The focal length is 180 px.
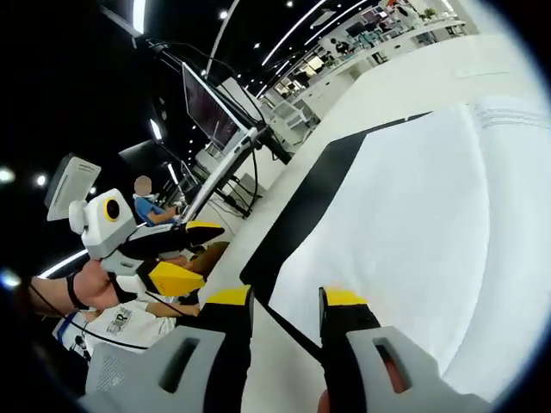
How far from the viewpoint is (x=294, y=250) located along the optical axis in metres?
0.22

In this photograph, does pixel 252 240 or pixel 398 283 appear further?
pixel 252 240

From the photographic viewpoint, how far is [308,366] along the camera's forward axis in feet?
0.34

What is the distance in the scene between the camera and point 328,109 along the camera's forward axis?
2295mm

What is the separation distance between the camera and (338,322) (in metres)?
0.07

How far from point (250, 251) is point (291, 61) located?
231.90 inches

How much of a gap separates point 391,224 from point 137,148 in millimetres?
1745

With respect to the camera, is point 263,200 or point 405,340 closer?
point 405,340

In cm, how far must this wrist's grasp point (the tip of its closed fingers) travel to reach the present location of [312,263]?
6.0

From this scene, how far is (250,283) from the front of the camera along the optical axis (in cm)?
24.0

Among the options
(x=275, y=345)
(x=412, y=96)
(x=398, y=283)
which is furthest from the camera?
(x=412, y=96)

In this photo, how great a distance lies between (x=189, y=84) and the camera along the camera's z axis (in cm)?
33.0

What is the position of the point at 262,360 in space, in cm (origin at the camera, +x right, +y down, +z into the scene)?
(-2.0, 14.6, 13.2)

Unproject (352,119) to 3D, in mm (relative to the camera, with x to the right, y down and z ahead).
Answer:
(163, -214, 365)

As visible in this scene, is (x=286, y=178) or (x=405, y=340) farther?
(x=286, y=178)

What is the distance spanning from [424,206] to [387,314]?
8.8 cm

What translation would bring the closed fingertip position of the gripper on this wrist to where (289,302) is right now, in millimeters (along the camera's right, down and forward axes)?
(3, 28, 38)

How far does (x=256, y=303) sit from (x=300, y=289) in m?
0.07

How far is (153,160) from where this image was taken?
1.29 metres

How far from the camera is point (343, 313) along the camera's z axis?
7.2 cm

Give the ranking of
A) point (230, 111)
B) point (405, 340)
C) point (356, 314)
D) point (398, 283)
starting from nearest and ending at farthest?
point (405, 340)
point (356, 314)
point (398, 283)
point (230, 111)

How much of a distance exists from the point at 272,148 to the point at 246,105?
417.9cm

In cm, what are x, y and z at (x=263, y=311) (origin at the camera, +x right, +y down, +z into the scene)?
(-2.1, 11.4, 18.4)

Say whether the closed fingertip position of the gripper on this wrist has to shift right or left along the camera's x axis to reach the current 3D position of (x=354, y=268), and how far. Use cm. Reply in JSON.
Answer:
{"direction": "right", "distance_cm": 5.5}

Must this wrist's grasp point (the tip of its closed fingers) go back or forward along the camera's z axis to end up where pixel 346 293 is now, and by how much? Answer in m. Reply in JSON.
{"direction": "back", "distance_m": 0.036}

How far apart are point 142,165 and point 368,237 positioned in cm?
175.4

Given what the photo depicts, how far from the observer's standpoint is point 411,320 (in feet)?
0.24
